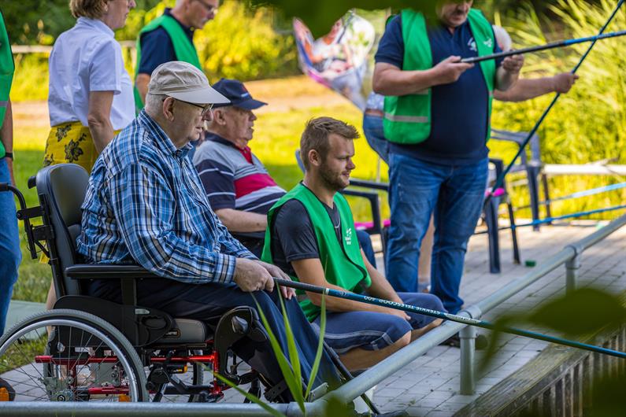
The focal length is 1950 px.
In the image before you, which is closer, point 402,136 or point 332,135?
point 332,135

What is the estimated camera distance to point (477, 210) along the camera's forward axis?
1025cm

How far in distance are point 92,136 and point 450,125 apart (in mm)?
2106

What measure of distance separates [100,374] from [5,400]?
1009mm

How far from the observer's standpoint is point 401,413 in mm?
2930

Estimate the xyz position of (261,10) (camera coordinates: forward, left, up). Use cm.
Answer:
(160, 4, 16)

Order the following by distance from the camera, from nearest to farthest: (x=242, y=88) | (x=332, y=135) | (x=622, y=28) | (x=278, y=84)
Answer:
(x=332, y=135) → (x=242, y=88) → (x=622, y=28) → (x=278, y=84)

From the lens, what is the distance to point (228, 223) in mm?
8703

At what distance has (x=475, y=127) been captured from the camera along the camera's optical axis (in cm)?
983

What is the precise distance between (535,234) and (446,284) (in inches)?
258

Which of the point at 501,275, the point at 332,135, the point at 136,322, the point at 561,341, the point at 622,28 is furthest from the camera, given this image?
the point at 622,28

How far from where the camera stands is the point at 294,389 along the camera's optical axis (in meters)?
3.73

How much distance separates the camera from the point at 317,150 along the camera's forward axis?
768cm

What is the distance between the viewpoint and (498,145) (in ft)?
74.9

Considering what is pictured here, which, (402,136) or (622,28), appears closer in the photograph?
(402,136)

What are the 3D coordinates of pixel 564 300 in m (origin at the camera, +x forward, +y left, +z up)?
(1.65, -0.21, -0.08)

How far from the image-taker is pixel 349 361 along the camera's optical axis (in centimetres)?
731

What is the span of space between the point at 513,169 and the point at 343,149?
8672 millimetres

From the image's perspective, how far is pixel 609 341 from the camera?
2.02m

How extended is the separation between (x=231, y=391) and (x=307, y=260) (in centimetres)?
123

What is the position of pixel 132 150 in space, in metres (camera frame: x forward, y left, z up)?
(6.47, 0.60, 0.19)

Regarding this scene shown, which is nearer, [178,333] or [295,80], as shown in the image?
[178,333]

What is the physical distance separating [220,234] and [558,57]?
16.2 meters
